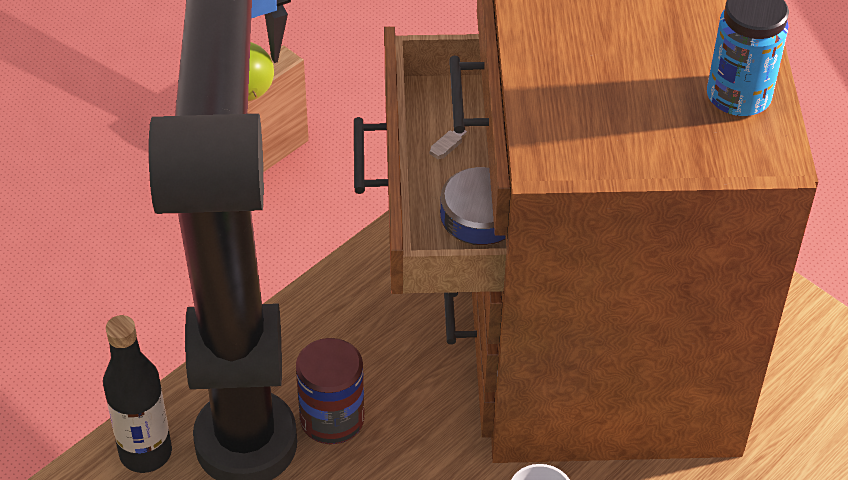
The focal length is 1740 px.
[request] Compute the depth of the bottle at 135,401 in camera coordinates. Use meters.
[reply] 1.85 meters.
[request] Any idea how far the can at 330,390 is from the bottle at 135,401? Use meters.
[reply] 0.21 meters.
[request] I want to know how far point 608,185 is from the jar at 747,55. Use meters.
[reply] 0.18 meters.
[request] Estimate the real-world distance between point 633,336 and point 838,263. Use meters.
[reply] 1.70 meters.
